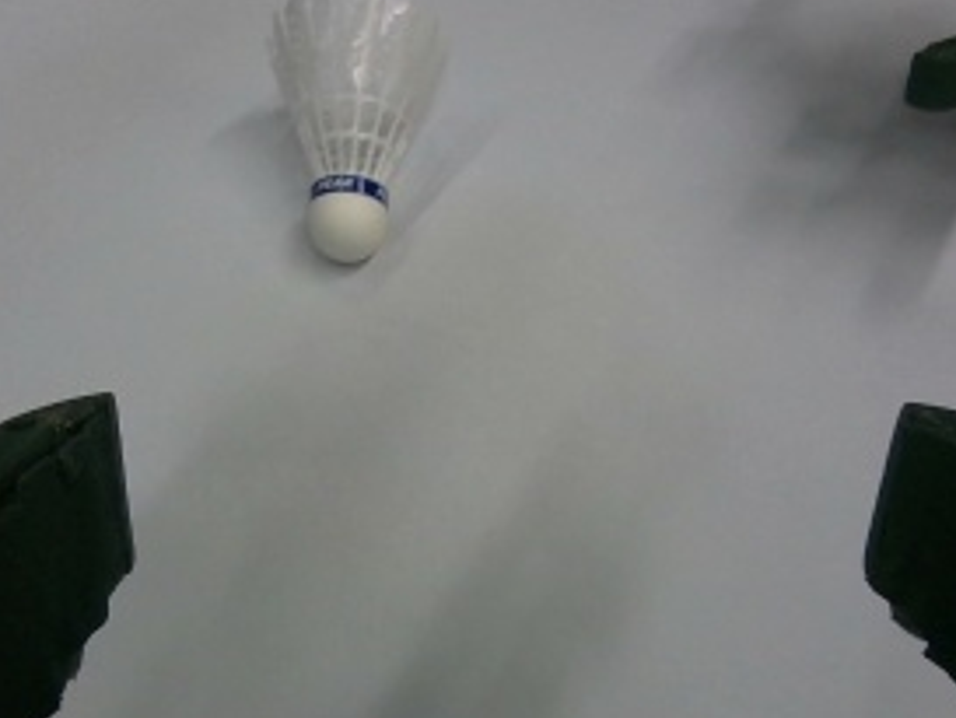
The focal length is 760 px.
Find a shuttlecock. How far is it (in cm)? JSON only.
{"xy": [351, 113], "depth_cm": 24.2}
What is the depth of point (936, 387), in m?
0.249
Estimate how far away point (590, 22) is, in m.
0.329
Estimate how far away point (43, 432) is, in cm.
7.8
